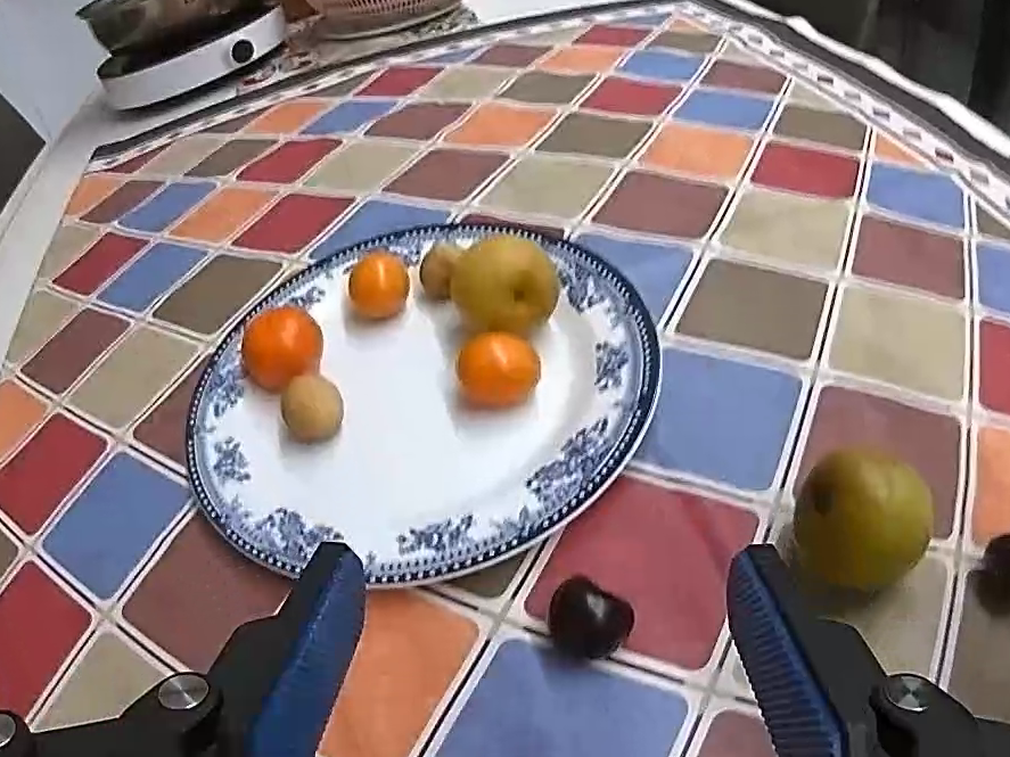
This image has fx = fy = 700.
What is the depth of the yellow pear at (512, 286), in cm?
31.2
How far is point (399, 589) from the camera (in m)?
0.244
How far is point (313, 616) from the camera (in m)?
0.095
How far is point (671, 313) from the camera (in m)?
0.333
